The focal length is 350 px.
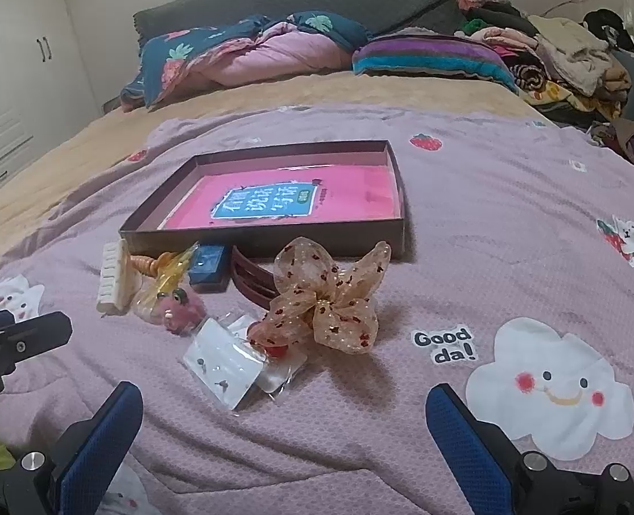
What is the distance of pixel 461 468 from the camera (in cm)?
8.2

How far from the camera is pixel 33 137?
5.917 ft

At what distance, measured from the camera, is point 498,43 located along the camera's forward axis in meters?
1.277

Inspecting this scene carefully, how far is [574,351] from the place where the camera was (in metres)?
0.213

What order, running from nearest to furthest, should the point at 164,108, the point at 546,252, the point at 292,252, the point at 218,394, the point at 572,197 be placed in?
1. the point at 218,394
2. the point at 292,252
3. the point at 546,252
4. the point at 572,197
5. the point at 164,108

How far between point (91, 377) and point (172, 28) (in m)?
2.428

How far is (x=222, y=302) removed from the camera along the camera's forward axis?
0.302 metres

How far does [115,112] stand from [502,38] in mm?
2037

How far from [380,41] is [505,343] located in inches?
51.89

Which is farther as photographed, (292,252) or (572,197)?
(572,197)

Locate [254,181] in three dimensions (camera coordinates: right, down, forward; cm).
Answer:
(-8.9, -11.1, 49.6)

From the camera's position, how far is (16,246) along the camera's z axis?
0.425m

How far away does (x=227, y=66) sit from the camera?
4.148 feet

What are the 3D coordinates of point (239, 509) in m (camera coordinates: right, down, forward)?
(-0.049, 0.166, 0.184)

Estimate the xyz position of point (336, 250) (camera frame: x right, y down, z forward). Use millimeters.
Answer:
(18, -7, 330)

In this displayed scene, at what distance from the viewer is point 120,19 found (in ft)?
6.283

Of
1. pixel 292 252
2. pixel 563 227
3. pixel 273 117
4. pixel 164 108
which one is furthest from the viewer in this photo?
pixel 164 108

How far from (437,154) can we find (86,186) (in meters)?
0.612

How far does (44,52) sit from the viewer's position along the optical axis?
171.7cm

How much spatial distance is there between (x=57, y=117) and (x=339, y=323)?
293.2 cm

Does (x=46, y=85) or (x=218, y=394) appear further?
(x=46, y=85)

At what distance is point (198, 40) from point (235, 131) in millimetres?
926

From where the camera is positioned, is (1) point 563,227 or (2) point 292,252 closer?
(2) point 292,252
